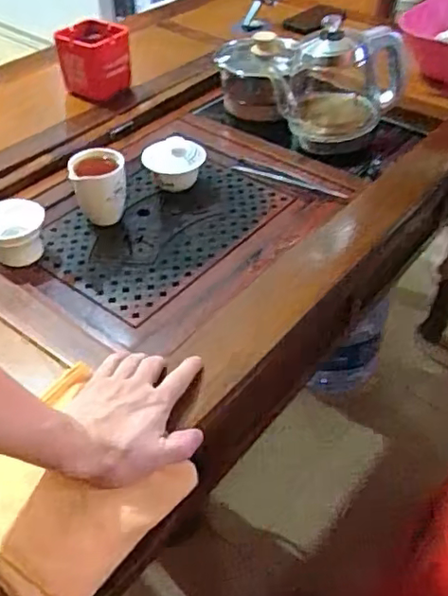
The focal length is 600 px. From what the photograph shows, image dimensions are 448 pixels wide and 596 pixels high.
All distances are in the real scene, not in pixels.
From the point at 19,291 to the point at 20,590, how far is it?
13.84 inches

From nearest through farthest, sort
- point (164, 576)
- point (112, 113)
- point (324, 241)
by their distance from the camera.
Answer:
point (324, 241)
point (112, 113)
point (164, 576)

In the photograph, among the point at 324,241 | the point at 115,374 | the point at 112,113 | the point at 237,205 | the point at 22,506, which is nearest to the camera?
the point at 22,506

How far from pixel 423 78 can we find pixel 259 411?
687 millimetres

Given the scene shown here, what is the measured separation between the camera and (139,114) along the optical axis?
1022 mm

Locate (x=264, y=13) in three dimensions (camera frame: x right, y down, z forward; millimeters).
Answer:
(90, -624, 1317)

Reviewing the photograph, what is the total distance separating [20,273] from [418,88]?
746 mm

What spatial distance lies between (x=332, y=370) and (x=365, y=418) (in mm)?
190

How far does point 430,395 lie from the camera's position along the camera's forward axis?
152.7 cm

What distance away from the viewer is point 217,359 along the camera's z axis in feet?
1.957

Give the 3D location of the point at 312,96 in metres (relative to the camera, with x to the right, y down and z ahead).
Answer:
(0.149, -0.341, 1.009)

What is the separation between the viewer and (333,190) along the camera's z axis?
0.873 meters

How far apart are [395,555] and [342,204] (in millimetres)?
706

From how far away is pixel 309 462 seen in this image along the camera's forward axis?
1.367m

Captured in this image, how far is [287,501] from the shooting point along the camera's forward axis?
1.324 m

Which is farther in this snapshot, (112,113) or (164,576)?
(164,576)

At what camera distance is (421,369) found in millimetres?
1581

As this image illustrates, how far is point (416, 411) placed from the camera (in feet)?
4.975

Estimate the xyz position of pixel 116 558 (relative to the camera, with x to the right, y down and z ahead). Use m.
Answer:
(-0.084, 0.204, 0.466)

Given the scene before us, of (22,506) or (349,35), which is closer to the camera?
(22,506)

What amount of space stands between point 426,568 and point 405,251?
0.478 meters

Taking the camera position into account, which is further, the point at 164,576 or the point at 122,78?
the point at 164,576

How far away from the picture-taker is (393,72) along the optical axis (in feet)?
3.352
